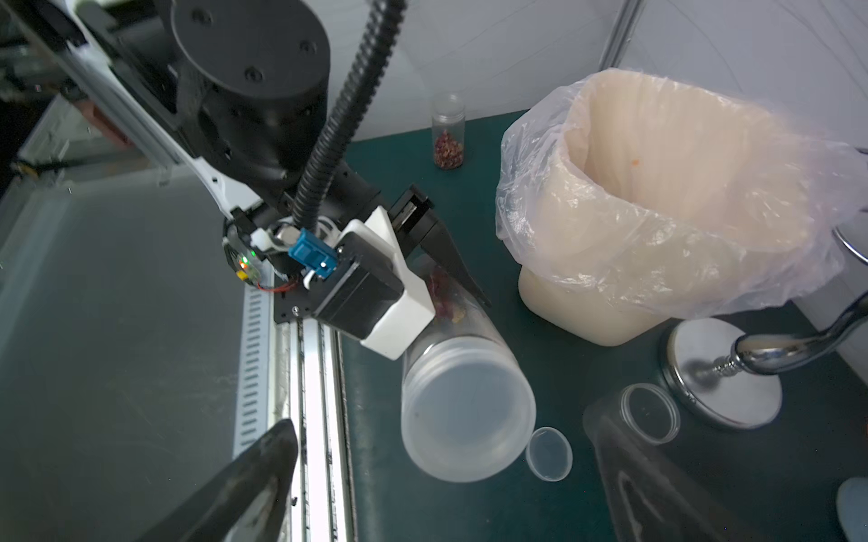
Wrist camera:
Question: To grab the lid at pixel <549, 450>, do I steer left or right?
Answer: right

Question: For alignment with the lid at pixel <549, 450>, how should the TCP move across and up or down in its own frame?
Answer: 132 millimeters right, then 286 millimeters down

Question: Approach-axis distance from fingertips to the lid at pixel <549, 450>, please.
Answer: 188 millimeters

